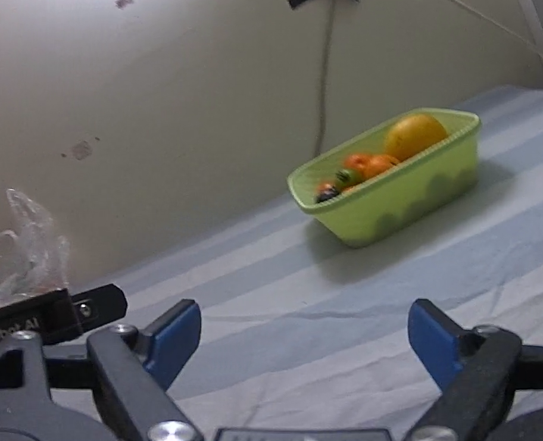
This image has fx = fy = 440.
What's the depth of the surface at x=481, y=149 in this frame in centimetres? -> The distance from the camera to the surface at x=481, y=149 is 41.9 centimetres.
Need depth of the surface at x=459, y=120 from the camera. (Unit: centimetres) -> The depth of the surface at x=459, y=120 is 38.3 centimetres.
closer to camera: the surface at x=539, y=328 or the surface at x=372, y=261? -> Of the two, the surface at x=539, y=328 and the surface at x=372, y=261, the one nearest the camera is the surface at x=539, y=328.
